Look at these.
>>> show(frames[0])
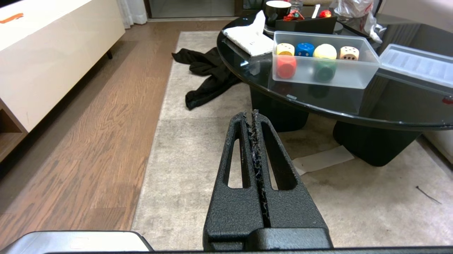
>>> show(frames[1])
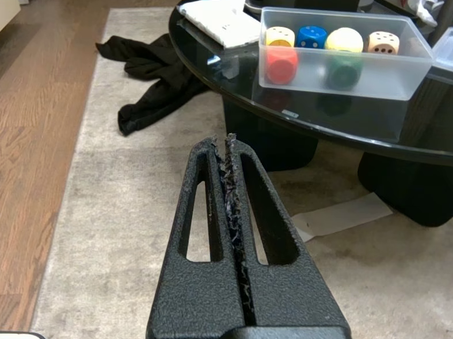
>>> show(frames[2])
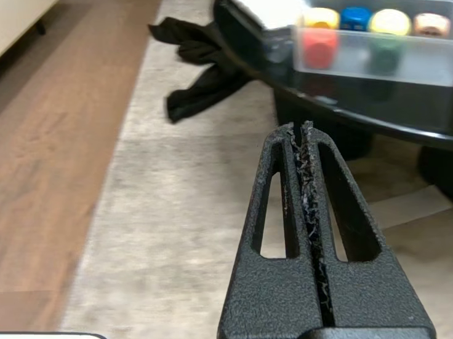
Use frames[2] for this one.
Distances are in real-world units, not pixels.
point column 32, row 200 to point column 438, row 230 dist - 37.6 inches
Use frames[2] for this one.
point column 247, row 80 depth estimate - 52.7 inches
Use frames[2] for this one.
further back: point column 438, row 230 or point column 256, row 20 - point column 438, row 230
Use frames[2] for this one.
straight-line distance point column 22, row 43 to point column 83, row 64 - 13.4 inches
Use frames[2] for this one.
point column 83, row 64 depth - 59.0 inches
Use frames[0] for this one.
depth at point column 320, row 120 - 44.3 inches
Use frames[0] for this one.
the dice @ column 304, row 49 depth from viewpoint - 25.6 inches
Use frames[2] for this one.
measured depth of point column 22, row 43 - 64.6 inches
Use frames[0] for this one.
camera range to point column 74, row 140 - 40.4 inches
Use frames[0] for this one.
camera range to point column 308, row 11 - 43.3 inches
